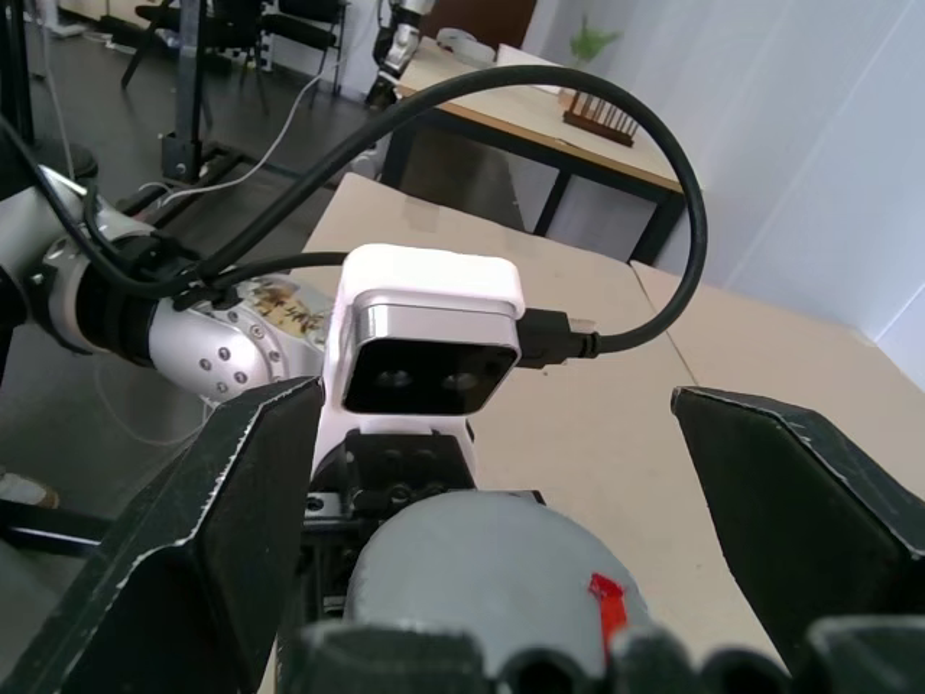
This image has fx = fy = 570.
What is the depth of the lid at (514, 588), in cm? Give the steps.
Real size ≈ 4.1 cm
Edges: (375, 534), (600, 621)
Apparent size = sqrt((600 - 375)^2 + (621 - 534)^2) = 241 px
Distance from the camera = focal length * real size / apparent size = 570 * 4.1 / 241 = 9.7 cm
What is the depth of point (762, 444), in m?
0.08
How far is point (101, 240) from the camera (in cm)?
24.5
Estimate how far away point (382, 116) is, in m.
0.16
